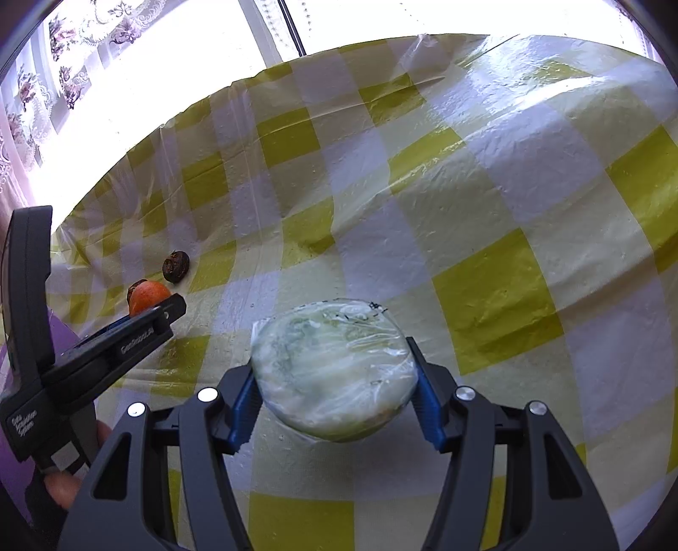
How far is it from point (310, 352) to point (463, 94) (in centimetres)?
22.6

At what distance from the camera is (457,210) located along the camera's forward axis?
129 mm

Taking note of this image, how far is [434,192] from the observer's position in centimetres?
14.1

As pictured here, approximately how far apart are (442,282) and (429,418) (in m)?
0.081

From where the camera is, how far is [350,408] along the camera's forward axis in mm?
76

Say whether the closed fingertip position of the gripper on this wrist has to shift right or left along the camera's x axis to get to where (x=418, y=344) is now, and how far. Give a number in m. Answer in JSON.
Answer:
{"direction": "right", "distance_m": 0.043}

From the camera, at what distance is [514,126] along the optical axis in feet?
0.333

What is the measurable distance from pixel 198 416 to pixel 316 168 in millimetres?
226

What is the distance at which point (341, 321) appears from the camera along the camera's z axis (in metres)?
0.103

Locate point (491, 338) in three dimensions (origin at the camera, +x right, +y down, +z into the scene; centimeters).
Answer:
(7.7, 3.0, 11.2)

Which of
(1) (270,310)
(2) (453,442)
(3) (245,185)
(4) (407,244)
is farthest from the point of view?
(3) (245,185)

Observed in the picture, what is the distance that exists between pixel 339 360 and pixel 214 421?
48 mm

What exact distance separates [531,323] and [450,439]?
2.86 inches

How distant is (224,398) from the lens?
75 mm

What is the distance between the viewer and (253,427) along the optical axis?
0.080m

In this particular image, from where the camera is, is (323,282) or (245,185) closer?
(323,282)

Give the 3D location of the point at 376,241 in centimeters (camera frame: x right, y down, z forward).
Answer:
(2.5, -2.5, 17.2)

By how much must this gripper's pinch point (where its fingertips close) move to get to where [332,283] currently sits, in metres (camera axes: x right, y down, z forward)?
(-0.005, -0.033, 0.057)

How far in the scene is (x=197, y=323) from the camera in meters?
0.205

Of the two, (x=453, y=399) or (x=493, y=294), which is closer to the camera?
(x=453, y=399)

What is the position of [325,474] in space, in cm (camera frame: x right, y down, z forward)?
(-0.6, 9.5, 10.1)

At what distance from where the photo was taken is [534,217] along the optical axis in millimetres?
95

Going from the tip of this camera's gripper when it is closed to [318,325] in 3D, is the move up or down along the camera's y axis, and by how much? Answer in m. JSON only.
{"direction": "up", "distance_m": 0.019}

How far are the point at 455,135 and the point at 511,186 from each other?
6.1cm

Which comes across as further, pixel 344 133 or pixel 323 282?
pixel 344 133

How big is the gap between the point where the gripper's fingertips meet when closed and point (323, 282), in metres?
0.071

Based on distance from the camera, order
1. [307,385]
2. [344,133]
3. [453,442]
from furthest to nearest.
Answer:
[344,133], [307,385], [453,442]
